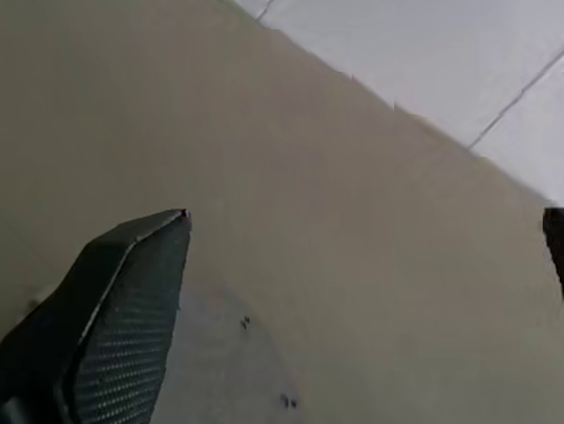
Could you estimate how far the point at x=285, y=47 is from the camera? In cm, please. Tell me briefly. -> The point at x=285, y=47 sits 65.2 centimeters from the camera.
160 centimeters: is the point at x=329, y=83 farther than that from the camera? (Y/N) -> N.
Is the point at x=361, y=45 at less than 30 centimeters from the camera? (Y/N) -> N.
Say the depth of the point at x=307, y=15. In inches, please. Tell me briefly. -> The depth of the point at x=307, y=15 is 24.6 inches.
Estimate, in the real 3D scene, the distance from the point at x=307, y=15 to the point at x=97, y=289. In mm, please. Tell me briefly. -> The straight-line distance between the point at x=307, y=15 and the point at x=97, y=289 is 612 millimeters.
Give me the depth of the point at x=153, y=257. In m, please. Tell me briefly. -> Relative to the camera, the point at x=153, y=257 sits at a depth of 0.086 meters.
